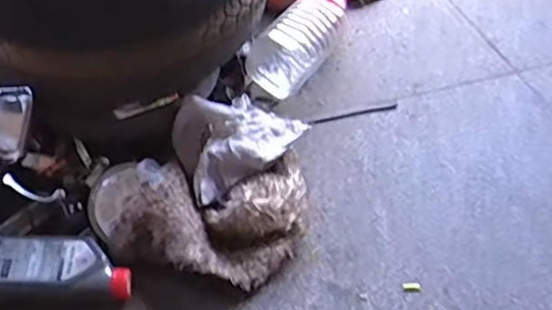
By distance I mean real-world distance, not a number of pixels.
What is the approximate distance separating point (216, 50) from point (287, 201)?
10.42 inches

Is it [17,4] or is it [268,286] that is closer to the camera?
[17,4]

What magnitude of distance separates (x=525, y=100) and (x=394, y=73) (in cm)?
24.0

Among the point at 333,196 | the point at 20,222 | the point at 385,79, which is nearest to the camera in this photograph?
the point at 20,222

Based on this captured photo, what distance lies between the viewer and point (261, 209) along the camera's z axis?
0.915 metres

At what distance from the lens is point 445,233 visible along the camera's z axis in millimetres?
1014

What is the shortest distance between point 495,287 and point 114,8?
68.4 cm

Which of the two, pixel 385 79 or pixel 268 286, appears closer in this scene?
pixel 268 286

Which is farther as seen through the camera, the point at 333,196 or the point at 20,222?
the point at 333,196

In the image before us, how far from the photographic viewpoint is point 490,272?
3.202ft

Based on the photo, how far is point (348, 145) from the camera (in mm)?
1116

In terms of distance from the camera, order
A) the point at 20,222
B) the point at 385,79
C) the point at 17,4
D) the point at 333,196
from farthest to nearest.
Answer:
the point at 385,79 → the point at 333,196 → the point at 20,222 → the point at 17,4

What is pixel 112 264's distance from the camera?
2.976 ft

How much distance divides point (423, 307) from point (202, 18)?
0.531m

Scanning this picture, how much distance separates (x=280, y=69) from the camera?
1155 mm

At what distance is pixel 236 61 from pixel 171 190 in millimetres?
322

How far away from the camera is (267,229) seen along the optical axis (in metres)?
0.922

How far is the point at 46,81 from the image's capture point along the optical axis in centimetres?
90.0

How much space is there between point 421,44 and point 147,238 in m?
0.732

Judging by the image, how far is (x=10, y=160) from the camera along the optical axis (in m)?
0.905

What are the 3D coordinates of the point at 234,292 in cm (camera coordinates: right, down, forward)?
(-6.5, 20.3, 90.7)

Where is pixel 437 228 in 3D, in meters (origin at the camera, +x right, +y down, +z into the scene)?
(0.251, 0.114, 1.019)

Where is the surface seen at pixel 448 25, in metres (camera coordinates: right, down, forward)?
(0.364, -0.282, 1.350)
